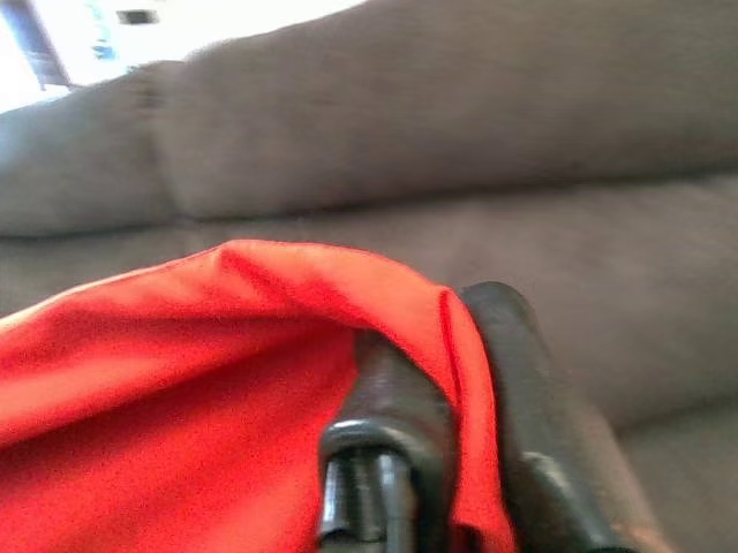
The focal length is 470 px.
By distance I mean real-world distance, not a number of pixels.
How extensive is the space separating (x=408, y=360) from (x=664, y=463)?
40.8cm

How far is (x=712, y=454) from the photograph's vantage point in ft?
1.174

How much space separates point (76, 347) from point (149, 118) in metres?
0.550

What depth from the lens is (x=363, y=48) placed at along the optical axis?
0.387m

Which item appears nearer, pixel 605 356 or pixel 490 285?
pixel 490 285

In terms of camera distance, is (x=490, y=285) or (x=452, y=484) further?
(x=490, y=285)

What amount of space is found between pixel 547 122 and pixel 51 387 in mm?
347

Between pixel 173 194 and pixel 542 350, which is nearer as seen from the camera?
pixel 542 350

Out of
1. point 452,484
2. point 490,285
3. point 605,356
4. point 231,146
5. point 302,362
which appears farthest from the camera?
point 231,146

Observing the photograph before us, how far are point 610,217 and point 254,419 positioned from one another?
0.347m

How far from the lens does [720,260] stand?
335 millimetres

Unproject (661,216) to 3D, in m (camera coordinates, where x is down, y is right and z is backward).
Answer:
(-0.042, 0.220, -0.350)

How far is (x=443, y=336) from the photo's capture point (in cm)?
6.3

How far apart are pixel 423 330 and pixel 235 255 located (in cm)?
3.2

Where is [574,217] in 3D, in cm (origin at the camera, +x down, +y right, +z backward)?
(-4.3, 16.5, -37.4)

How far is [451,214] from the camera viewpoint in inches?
16.46

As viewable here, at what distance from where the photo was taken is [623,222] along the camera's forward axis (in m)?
0.361

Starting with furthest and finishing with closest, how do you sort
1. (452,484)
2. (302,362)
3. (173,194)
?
(173,194)
(302,362)
(452,484)

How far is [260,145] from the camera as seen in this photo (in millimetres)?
465

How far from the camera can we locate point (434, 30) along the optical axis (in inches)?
14.08

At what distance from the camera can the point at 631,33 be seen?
12.20 inches

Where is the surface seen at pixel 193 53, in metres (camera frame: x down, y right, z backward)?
(-0.241, -0.194, -0.515)

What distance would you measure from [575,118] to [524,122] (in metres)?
0.036
